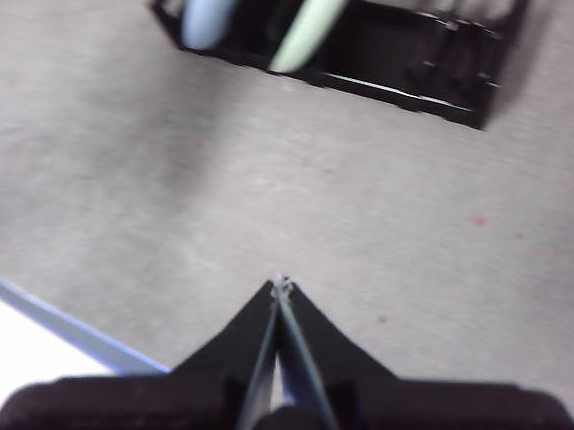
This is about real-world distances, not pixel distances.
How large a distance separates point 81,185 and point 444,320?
44.4 cm

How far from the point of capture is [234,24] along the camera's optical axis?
1.681 feet

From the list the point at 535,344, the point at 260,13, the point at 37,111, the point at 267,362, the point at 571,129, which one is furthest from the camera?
the point at 37,111

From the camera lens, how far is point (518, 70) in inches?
18.76

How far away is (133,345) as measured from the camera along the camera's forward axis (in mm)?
480

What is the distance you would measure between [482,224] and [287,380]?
37.6cm

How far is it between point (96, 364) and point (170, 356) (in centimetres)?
8.4

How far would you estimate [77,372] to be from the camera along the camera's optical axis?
0.485m

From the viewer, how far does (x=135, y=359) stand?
0.475m

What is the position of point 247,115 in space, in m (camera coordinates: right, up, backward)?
(-0.047, 0.120, -0.538)

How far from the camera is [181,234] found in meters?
0.507

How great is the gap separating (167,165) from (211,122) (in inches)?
2.93

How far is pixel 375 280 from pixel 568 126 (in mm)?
243

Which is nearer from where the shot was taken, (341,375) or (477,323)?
(341,375)

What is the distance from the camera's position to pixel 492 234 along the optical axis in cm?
43.1

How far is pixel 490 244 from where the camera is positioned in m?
0.429

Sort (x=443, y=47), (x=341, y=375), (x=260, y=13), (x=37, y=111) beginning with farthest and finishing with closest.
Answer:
(x=37, y=111), (x=260, y=13), (x=443, y=47), (x=341, y=375)

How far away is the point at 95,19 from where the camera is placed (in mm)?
653

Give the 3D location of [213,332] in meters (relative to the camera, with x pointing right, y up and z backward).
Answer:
(-0.075, -0.120, -0.465)

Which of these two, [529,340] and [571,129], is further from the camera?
[571,129]

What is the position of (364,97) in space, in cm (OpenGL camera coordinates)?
(8.8, 13.4, -51.0)

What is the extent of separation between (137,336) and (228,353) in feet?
1.423

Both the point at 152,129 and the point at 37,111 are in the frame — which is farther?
the point at 37,111
